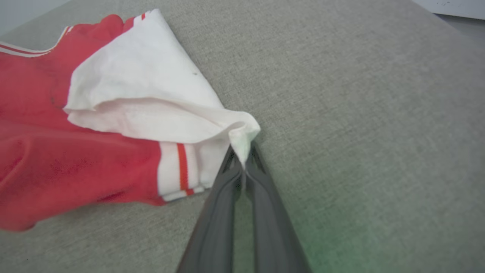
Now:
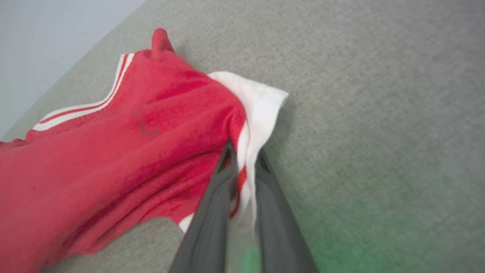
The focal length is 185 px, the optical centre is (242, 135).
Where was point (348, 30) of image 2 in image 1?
[309, 15]
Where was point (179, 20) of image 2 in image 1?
out of view
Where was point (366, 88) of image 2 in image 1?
[313, 52]
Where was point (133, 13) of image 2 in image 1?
out of view
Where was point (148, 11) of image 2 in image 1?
out of view
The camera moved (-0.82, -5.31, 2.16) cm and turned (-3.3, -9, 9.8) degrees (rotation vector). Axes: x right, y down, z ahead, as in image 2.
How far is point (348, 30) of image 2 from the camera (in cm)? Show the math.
In image 1: (309, 15)
Lens distortion: small
Without the rotation = (309, 15) rotated by (3.3, 9, -9.8) degrees = (322, -23)
Shift in y = -23 - 30 = -53 px
Pixels from centre = -23 - 135 = -158 px
Depth = (focal length · move down - pixels from centre · move ahead) / shift = (185 · (-5.31) - (-158) · 2.16) / (-53) = (-982.35 - (-341.28)) / (-53) = -641.07 / (-53) = 12.1 cm
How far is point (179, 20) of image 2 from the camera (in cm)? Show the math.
In image 1: out of view, so can't triangulate
Depth ≈ 18.5 cm
